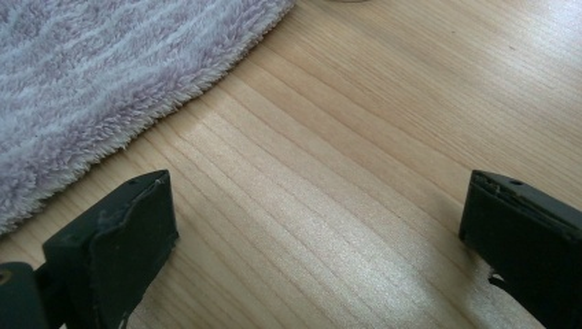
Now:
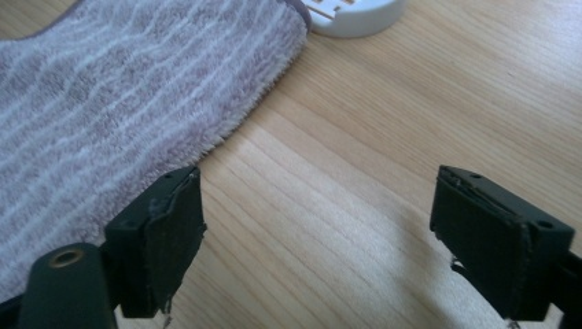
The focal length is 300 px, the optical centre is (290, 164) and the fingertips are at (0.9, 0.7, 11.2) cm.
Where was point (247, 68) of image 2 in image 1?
[233, 13]
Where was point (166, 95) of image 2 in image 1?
[137, 38]
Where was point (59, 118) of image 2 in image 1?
[1, 54]
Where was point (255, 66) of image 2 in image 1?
[243, 12]
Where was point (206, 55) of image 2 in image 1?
[187, 1]
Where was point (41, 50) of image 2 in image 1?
out of view
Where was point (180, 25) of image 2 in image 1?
out of view
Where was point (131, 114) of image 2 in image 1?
[91, 56]
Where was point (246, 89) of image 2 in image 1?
[231, 36]
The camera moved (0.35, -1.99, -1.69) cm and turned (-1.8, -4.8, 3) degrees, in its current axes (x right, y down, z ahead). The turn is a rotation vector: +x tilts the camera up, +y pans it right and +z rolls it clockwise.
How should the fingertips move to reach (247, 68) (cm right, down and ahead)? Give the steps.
Same point in image 1: (233, 13)
Lens distortion: small
With the camera's turn undone = (233, 13) rotated by (1.8, 4.8, -3) degrees = (250, 6)
Shift in y = 6 - 68 = -62 px
Pixels from centre = 6 - 164 = -158 px
Depth = (focal length * move down - pixels from centre * move ahead) / shift = (300 * (-1.99) - (-158) * (-1.69)) / (-62) = (-597 - 267.02) / (-62) = -864.02 / (-62) = 13.9 cm
Right of the camera = (x - centre x) * depth / focal length = (247 - 290) * 13.9 / 300 = -2.0 cm
Down from the camera = (y - centre y) * depth / focal length = (68 - 164) * 13.9 / 300 = -4.4 cm
Offset = (right, down, depth) - fingertips = (-2.0, -4.4, 13.9) - (0.9, 0.7, 11.2) = (-2.9, -5.1, 2.7) cm
Would closing now pinch that exact spot? no
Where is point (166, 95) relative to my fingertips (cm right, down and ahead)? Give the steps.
Same point in image 1: (137, 38)
Lens distortion: small
With the camera's turn undone = (137, 38) rotated by (1.8, 4.8, -3) degrees = (159, 39)
Shift in y = 39 - 95 = -56 px
Pixels from centre = 39 - 164 = -125 px
Depth = (focal length * move down - pixels from centre * move ahead) / shift = (300 * (-1.99) - (-125) * (-1.69)) / (-56) = (-597 - 211.25) / (-56) = -808.25 / (-56) = 14.4 cm
Right of the camera = (x - centre x) * depth / focal length = (166 - 290) * 14.4 / 300 = -6.0 cm
Down from the camera = (y - centre y) * depth / focal length = (95 - 164) * 14.4 / 300 = -3.3 cm
Offset = (right, down, depth) - fingertips = (-6.0, -3.3, 14.4) - (0.9, 0.7, 11.2) = (-6.9, -4.0, 3.2) cm
Would closing now pinch that exact spot? no
